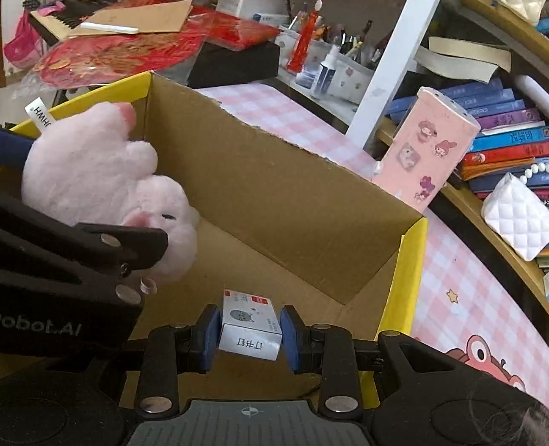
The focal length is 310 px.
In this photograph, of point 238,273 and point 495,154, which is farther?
point 495,154

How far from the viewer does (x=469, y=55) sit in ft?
1.173

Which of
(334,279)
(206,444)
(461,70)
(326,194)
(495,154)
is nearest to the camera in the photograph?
(206,444)

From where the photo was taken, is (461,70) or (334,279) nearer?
(334,279)

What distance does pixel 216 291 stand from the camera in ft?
0.794

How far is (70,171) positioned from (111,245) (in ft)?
0.198

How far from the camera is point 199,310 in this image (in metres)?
0.225

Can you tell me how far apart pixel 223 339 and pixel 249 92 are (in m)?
0.490

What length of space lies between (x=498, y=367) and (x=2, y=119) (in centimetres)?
224.7

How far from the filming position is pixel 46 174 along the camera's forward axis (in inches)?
4.42

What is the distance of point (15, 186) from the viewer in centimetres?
14.5

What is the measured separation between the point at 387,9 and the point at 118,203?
2.559 ft

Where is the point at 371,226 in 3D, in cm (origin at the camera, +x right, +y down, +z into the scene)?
(6.6, 0.2, 21.0)

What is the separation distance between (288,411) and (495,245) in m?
0.479

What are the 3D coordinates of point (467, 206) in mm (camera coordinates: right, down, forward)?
(295, -28, 418)

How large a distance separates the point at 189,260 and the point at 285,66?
1.997ft

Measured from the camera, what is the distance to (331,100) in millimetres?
602

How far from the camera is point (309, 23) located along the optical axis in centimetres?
44.2

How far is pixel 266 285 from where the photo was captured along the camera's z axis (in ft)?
0.854

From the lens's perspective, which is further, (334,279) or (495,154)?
(495,154)

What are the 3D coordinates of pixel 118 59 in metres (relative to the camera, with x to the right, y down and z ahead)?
(-0.256, -0.280, 0.435)

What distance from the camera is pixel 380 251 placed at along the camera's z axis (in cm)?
21.7

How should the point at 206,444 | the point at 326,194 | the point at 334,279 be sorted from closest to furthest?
1. the point at 206,444
2. the point at 326,194
3. the point at 334,279
